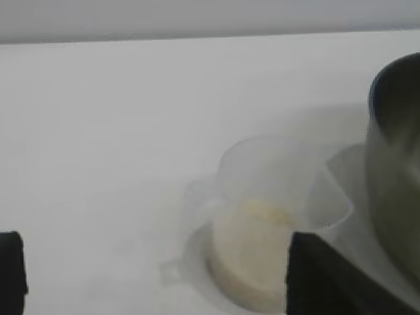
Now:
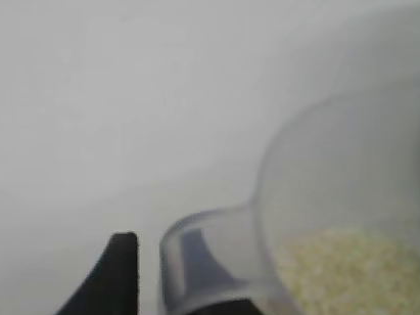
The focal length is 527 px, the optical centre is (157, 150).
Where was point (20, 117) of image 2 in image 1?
[100, 141]
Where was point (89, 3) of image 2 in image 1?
[142, 80]
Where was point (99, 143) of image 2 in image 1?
[143, 160]
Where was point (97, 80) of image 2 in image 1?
[144, 126]
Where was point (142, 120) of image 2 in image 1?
[168, 151]
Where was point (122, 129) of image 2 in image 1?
[156, 154]
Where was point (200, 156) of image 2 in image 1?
[199, 174]
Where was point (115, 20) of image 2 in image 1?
[157, 92]
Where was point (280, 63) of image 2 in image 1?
[253, 130]
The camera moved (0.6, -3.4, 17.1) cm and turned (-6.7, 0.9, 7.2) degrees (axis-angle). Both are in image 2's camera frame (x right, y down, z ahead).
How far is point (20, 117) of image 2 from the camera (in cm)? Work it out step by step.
Match in image 1: (100, 141)
Lens distortion: small
Without the rotation = (100, 141) rotated by (6.7, -0.9, -7.2) degrees = (87, 87)
Parallax in x = 87 - 20 = 67 px
Pixels from centre = 87 - 157 = -70 px
Depth = (focal length * move right - pixels from centre * move ahead) / parallax = (527 * 0.6 - (-70) * 17.1) / 67 = (316.2 - (-1197)) / 67 = 1513.2 / 67 = 22.6 cm
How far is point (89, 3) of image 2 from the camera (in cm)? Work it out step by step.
Match in image 1: (142, 80)
Lens distortion: small
Without the rotation = (142, 80) rotated by (6.7, -0.9, -7.2) degrees = (121, 19)
Parallax in x = 121 - 89 = 32 px
Pixels from centre = 121 - 157 = -36 px
Depth = (focal length * move right - pixels from centre * move ahead) / parallax = (527 * 0.6 - (-36) * 17.1) / 32 = (316.2 - (-615.6)) / 32 = 931.8 / 32 = 29.1 cm
